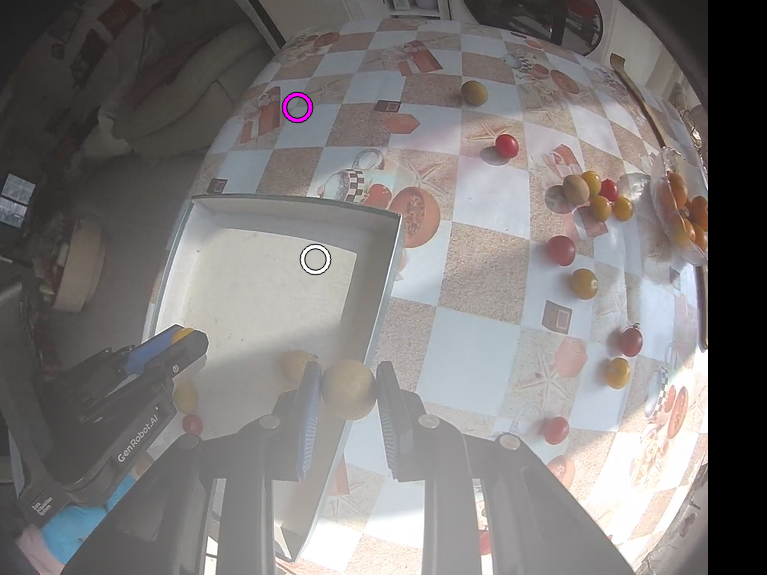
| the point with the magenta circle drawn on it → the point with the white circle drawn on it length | 20.6 centimetres |
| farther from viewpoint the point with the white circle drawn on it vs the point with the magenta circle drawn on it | the point with the magenta circle drawn on it |
